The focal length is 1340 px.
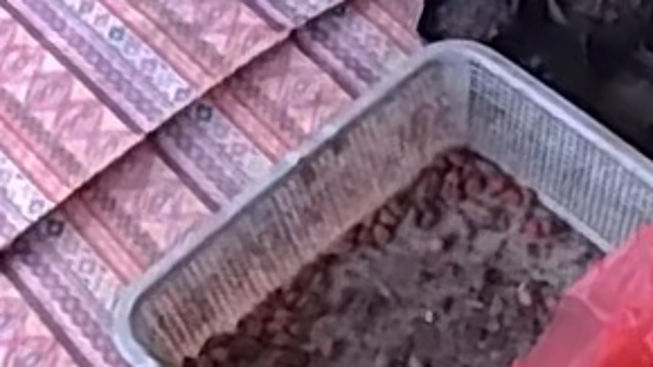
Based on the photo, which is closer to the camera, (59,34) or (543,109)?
(543,109)

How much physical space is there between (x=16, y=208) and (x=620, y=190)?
394mm

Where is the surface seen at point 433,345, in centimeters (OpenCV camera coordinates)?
(6.4, 9.7, 79.6)

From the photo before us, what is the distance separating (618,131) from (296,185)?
194 millimetres

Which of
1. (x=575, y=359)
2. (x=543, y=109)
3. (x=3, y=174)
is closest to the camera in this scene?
(x=575, y=359)

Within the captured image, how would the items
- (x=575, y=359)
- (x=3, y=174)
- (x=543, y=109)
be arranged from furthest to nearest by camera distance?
(x=3, y=174)
(x=543, y=109)
(x=575, y=359)

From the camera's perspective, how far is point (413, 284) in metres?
0.822

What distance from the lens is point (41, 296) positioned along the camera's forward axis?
855 mm

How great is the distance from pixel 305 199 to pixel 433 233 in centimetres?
8.8

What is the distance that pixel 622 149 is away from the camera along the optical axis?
769 mm

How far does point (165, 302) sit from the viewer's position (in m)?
0.769

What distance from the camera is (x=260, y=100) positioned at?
0.929 meters

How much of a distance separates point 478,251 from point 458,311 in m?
0.046

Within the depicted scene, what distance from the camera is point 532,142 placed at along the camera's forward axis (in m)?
0.819

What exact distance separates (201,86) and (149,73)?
39 mm

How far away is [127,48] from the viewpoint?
3.187 feet

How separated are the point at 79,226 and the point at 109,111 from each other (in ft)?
0.311

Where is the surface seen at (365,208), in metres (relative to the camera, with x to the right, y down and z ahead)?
(0.025, 0.016, 0.849)

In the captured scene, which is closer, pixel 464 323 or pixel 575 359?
pixel 575 359

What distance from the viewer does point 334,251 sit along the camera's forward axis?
84.3cm

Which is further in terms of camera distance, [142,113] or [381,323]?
[142,113]

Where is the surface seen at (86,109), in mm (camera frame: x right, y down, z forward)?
(-166, -51, 945)

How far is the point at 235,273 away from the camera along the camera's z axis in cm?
80.5
